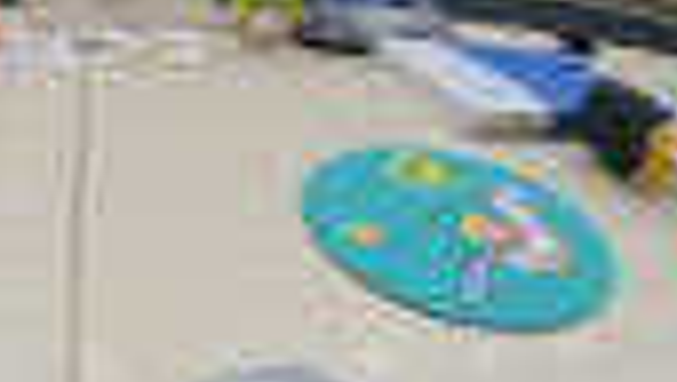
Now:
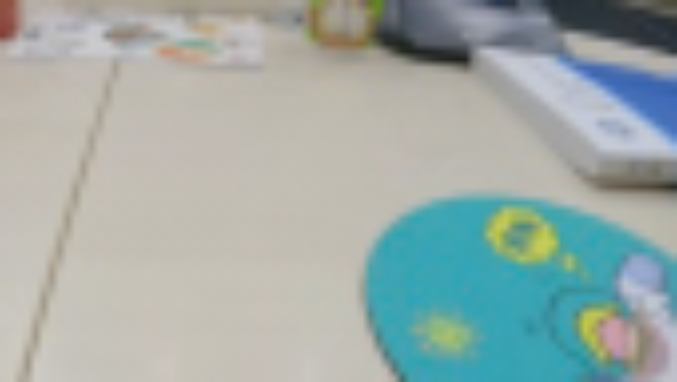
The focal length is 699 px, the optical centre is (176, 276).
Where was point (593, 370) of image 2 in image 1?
[473, 249]
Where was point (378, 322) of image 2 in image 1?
[313, 225]
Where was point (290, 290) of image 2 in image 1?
[249, 212]
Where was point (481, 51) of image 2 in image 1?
[380, 43]
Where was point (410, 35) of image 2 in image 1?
[320, 34]
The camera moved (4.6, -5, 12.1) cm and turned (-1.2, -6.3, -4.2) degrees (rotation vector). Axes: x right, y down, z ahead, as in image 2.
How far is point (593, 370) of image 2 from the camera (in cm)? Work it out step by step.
In image 1: (473, 249)
Lens distortion: too large to triangulate
Depth ≈ 26.4 cm
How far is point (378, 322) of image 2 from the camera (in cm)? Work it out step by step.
In image 1: (313, 225)
Lens distortion: small
Corrected for the turn = (313, 225) rotated by (1.2, 6.3, 4.2) degrees = (399, 222)
Disparity in y = 222 − 322 = -100 px
Pixels from centre = 222 − 276 = -54 px
Depth = (focal length × move down − pixels from centre × move ahead) ÷ disparity = (699 × (-5) − (-54) × 12.1) ÷ (-100) = (-3495 − (-653.4)) ÷ (-100) = -2841.6 ÷ (-100) = 28.4 cm
